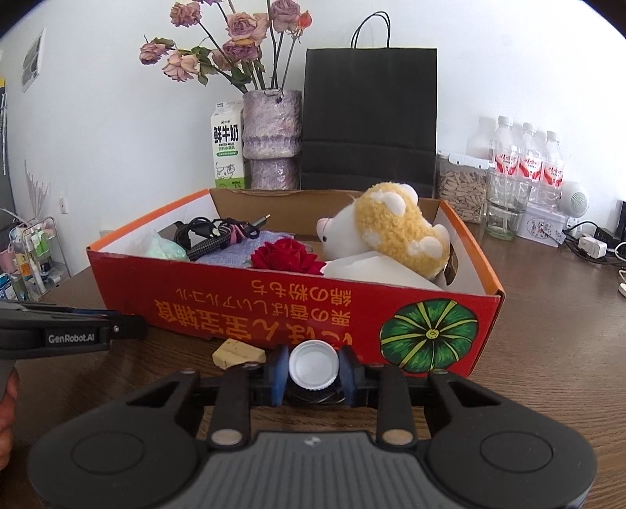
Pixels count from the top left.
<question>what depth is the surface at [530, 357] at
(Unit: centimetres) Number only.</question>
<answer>18.7</answer>
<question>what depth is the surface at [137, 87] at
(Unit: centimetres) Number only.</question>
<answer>65.0</answer>
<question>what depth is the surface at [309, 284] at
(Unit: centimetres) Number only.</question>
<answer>16.1</answer>
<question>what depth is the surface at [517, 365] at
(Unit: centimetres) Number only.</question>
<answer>18.3</answer>
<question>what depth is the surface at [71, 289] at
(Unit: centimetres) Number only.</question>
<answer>29.0</answer>
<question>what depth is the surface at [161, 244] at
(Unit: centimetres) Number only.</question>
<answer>23.9</answer>
